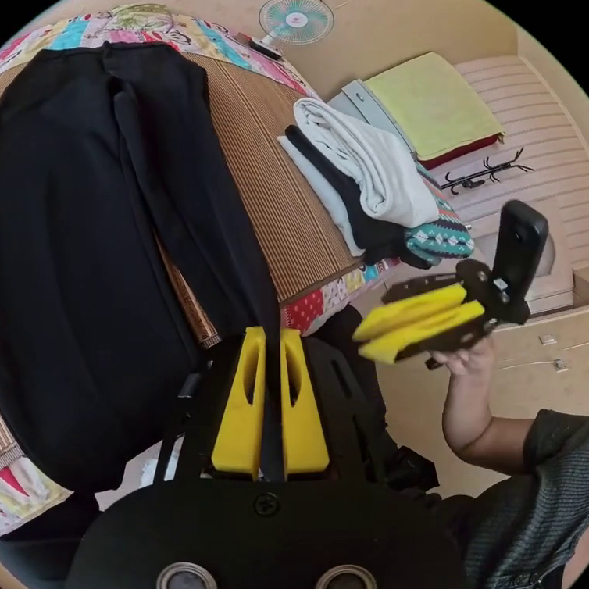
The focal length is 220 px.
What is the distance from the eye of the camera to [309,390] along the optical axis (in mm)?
81

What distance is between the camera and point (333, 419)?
0.226ft

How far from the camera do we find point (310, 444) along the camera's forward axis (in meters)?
0.060

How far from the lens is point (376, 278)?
0.622 m

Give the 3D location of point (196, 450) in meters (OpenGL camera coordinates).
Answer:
(-0.031, -0.048, -0.053)

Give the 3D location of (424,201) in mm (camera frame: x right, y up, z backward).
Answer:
(325, 242, -486)

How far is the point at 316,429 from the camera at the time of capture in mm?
65

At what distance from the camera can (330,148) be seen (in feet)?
1.443

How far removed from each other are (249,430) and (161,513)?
3.9 cm

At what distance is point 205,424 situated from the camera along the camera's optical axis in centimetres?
6.2

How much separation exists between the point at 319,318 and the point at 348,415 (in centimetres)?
33.8

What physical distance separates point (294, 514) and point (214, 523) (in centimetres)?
2.0

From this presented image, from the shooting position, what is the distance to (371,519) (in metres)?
0.034

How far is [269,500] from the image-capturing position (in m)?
0.039

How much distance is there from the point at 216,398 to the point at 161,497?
0.042m

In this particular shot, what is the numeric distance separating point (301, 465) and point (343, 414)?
25 millimetres

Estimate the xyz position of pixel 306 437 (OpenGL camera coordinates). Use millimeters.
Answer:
(5, -46, -62)
